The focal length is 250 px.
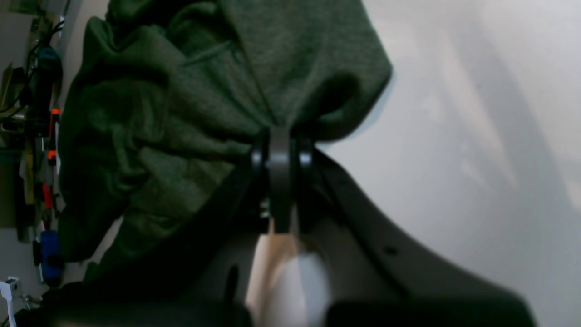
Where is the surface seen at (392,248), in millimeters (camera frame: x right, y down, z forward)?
(23, 19, 57)

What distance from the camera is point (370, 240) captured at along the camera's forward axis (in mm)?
59

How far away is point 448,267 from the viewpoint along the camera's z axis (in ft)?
0.175

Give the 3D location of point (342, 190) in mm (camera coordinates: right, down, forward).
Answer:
(16, 8, 77)

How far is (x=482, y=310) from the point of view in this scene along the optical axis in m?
0.037

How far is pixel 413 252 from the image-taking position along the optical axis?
5.7cm

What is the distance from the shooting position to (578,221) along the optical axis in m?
0.083

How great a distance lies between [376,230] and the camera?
2.45 inches

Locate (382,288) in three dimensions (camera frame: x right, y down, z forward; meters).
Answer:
(0.019, 0.026, 0.051)

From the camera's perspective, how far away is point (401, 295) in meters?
0.047

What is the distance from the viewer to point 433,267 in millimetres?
53

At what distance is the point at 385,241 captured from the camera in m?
0.059
